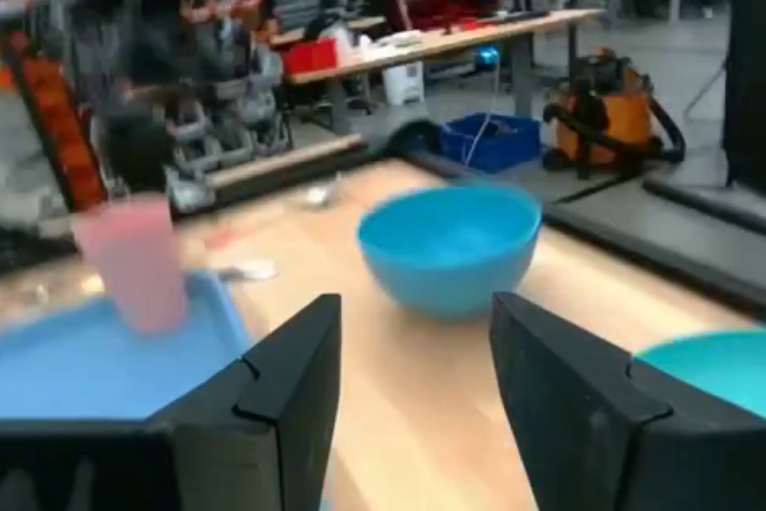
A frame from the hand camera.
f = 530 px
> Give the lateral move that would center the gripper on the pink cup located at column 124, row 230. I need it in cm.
Left: 22.1 cm
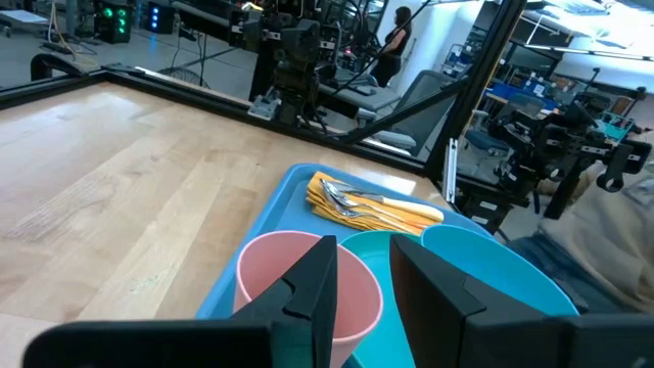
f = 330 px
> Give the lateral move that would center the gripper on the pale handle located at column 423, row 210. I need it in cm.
Right: 13.6 cm
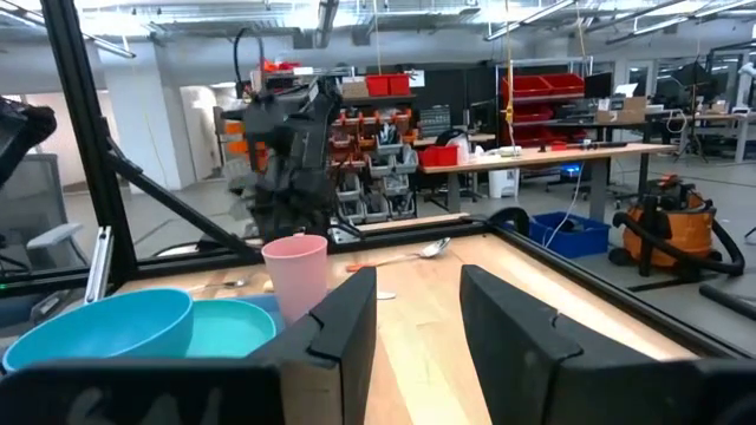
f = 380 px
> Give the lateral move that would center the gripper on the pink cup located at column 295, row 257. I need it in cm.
Left: 10.9 cm
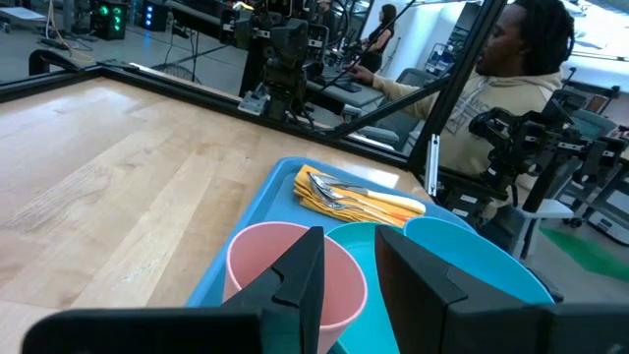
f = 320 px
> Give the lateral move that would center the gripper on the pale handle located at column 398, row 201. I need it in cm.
Right: 12.1 cm
